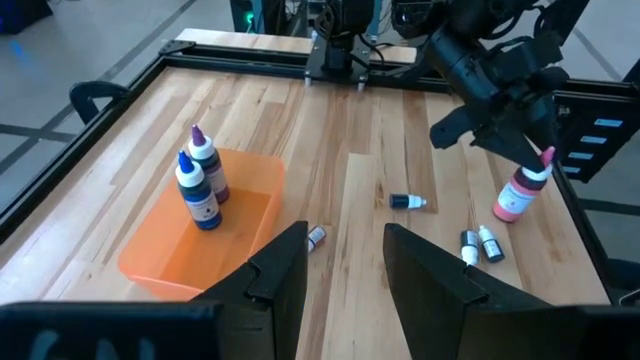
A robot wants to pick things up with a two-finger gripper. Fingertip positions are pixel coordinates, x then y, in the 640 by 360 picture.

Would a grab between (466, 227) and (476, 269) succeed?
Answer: Yes

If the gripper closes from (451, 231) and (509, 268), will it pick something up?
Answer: Yes

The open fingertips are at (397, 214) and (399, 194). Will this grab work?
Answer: Yes

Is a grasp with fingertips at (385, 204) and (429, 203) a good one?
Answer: No

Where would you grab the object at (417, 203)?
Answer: [[404, 192], [409, 216]]

